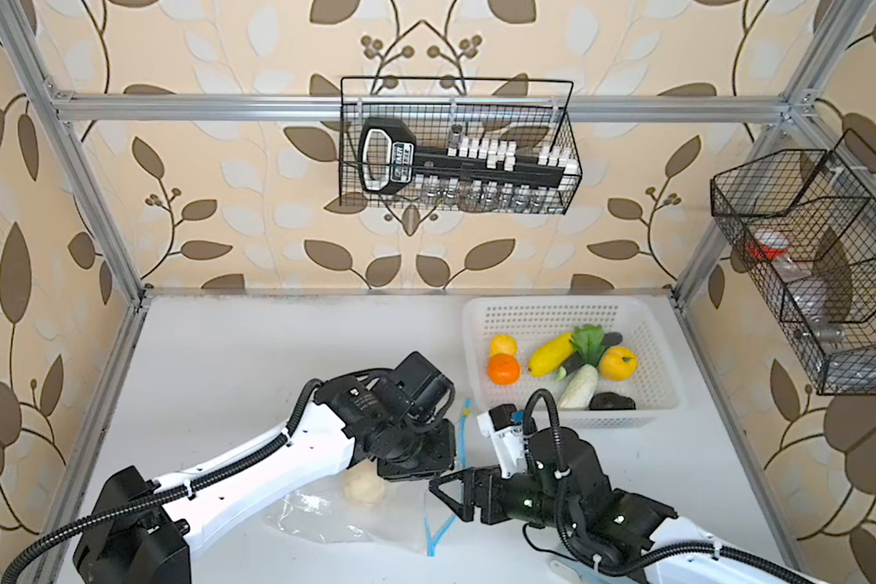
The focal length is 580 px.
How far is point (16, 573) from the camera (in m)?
0.41
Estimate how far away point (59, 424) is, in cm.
97.9
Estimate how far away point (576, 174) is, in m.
0.84
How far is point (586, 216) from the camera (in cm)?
112.4
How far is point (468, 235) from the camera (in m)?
1.16
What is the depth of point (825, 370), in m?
0.66
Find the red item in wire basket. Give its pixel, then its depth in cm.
(771, 245), 82.3 cm
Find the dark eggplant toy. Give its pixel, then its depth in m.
(603, 399), 0.990 m
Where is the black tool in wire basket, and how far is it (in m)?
(387, 170), 0.876 m
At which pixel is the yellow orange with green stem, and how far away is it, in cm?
(619, 363), 104.2 cm
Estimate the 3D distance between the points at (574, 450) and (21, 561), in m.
0.51
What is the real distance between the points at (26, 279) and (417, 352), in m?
0.68
